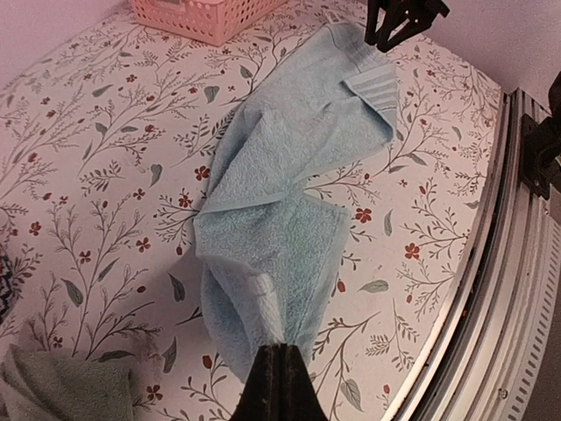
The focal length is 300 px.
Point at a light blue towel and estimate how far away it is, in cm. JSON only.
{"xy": [272, 240], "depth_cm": 26.2}
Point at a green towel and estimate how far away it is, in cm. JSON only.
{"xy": [46, 386], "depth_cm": 15.2}
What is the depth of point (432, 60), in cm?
45.6
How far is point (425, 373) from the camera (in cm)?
22.5
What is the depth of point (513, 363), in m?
0.224
